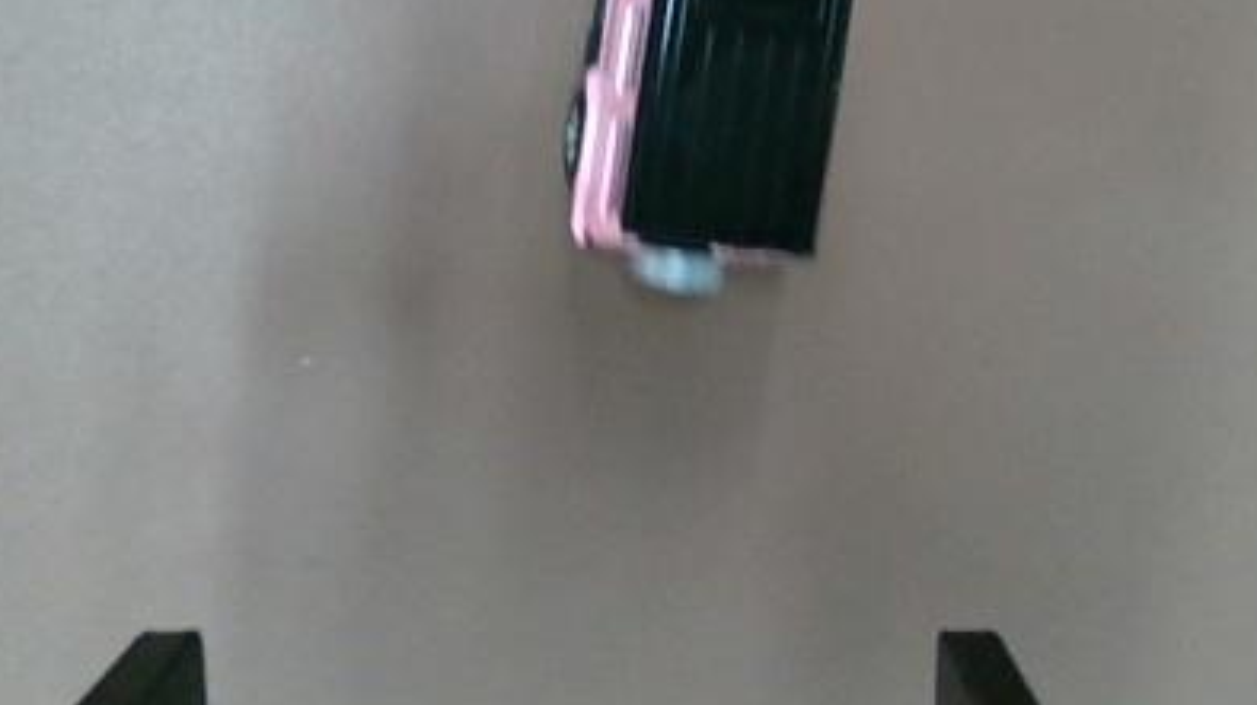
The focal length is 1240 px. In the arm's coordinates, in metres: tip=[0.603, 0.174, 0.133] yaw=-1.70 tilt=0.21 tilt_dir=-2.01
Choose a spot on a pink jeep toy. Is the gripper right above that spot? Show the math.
Pink jeep toy: at (716, 52)
Where the gripper would land: (493, 365)
Error right in the picture ≈ 0.043 m
Error up in the picture ≈ 0.075 m
Picture right, in the arm's axes = (cos(yaw), sin(yaw)) = (cos(-1.70), sin(-1.70)) = (-0.129, -0.992)
Picture up, in the arm's axes = (-sin(yaw), cos(yaw)) = (0.992, -0.129)
Move = error right × picture right + error up × picture up = 0.043 × (-0.129, -0.992) + 0.075 × (0.992, -0.129) = (0.069, -0.052) m
New position = tip + move = (0.603, 0.174) + (0.069, -0.052) = (0.672, 0.122) m
Length of the move = √(0.069² + (-0.052)²) = 0.086 m
Lined up (within 0.02 m)? 0.086 ≥ 0.02, so no
